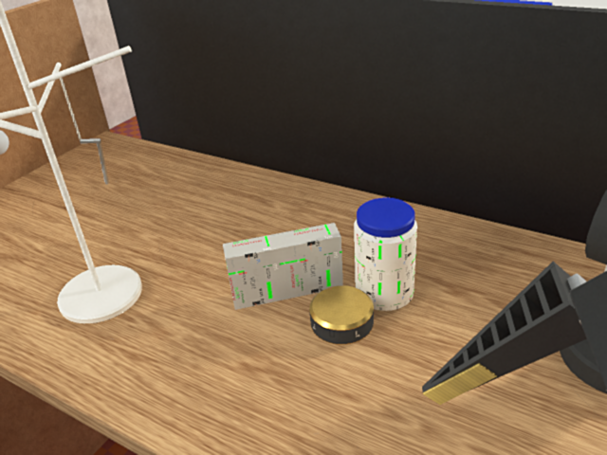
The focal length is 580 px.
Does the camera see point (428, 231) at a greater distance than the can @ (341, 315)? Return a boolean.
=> true
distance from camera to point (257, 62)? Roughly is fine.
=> Approximately 1175 mm.
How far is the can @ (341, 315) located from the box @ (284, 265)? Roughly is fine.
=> Roughly 109 mm.
